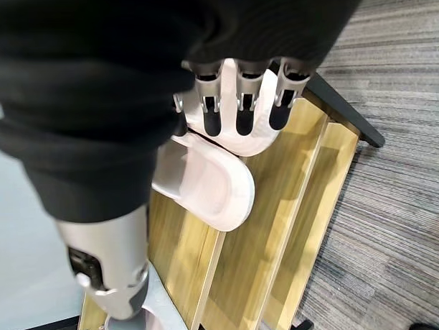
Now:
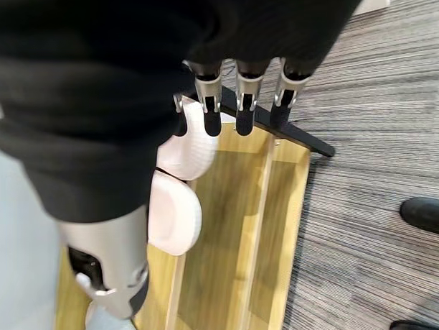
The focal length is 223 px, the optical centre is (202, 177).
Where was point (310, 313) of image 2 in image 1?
[327, 301]
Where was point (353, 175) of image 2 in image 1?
[401, 170]
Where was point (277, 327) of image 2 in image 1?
[292, 310]
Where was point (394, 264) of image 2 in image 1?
[427, 268]
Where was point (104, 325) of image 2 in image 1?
hidden
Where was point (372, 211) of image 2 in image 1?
[415, 211]
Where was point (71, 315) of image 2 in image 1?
hidden
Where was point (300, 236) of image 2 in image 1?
[329, 226]
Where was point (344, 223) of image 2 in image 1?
[380, 219]
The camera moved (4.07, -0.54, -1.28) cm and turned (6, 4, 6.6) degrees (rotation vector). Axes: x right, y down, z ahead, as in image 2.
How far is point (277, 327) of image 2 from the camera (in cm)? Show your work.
Same point in image 1: (292, 310)
Lens distortion: small
Without the rotation = (292, 310) rotated by (-6, -4, -6.6) degrees = (296, 328)
Shift in x = 296 - 277 = 19 px
Pixels from centre = 296 - 202 = 94 px
Depth = (focal length * move right - pixels from centre * move ahead) / shift = (223 * 4.07 - 94 * (-1.28)) / 19 = (907.61 - (-120.32)) / 19 = 1027.93 / 19 = 54.1 cm
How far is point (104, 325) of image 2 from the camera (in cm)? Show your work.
Same point in image 1: hidden, so can't triangulate
Depth by eye: about 33.9 cm
